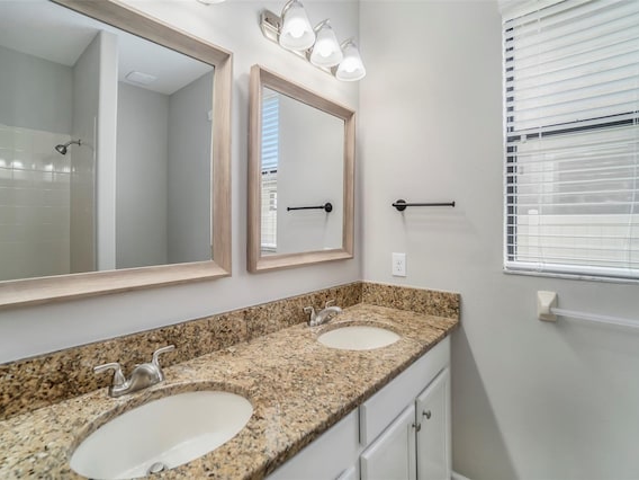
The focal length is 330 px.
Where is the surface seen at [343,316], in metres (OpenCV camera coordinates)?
(0.11, 0.36, 1.58)

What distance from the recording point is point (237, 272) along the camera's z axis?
3.91 feet

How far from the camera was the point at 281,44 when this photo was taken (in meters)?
1.31

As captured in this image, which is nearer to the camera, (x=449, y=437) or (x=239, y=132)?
(x=239, y=132)

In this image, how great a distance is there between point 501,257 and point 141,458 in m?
1.46

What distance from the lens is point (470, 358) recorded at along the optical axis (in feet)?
5.05

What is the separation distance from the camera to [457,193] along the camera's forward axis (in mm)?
1552

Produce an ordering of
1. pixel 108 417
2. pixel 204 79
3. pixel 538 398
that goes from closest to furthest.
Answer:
pixel 108 417 < pixel 204 79 < pixel 538 398

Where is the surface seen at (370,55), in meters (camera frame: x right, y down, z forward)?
(0.27, -1.00, 1.79)

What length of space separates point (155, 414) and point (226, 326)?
0.36 metres

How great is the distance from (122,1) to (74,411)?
105cm

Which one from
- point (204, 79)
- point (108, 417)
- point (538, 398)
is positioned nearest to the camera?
point (108, 417)

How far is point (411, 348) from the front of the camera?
119 cm

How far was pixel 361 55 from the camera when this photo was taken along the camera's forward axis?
183 cm

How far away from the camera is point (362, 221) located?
6.07ft

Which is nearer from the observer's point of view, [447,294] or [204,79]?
[204,79]

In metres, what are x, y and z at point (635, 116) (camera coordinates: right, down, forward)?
(1.11, -0.44, 1.21)

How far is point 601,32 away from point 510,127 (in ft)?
1.34

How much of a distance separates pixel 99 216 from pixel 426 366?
124 cm

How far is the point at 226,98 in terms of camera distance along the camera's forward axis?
3.65 ft

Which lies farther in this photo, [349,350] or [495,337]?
[495,337]

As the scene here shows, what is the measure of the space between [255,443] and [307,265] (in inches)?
34.6

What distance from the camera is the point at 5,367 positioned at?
26.9 inches
